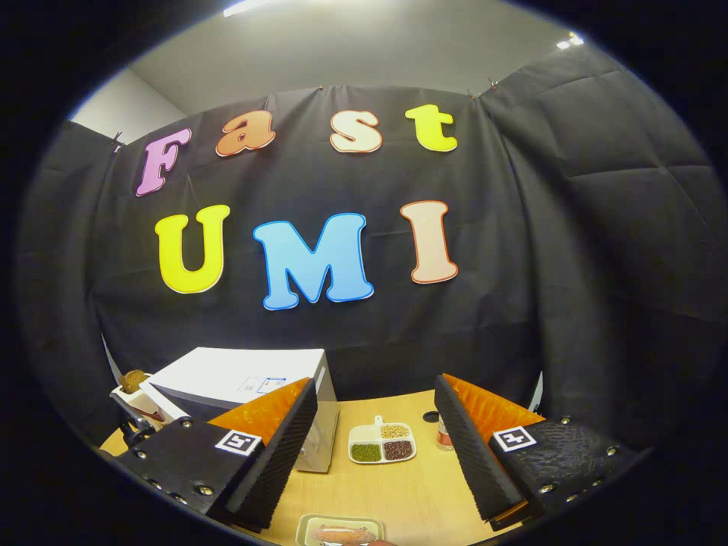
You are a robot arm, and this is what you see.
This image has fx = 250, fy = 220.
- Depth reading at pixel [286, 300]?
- I'd say 0.731 m.
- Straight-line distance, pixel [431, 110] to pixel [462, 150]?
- I'd say 0.247 m.
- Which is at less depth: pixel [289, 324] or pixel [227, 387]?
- Pixel [227, 387] is the nearer one.
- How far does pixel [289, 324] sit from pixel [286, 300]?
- 0.087 m or so.
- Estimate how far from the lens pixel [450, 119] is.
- Close to 0.743 m.
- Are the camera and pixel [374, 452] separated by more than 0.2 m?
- Yep
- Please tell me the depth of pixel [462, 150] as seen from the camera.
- I'd estimate 0.742 m.
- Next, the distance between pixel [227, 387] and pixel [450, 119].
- I get 1.193 m.
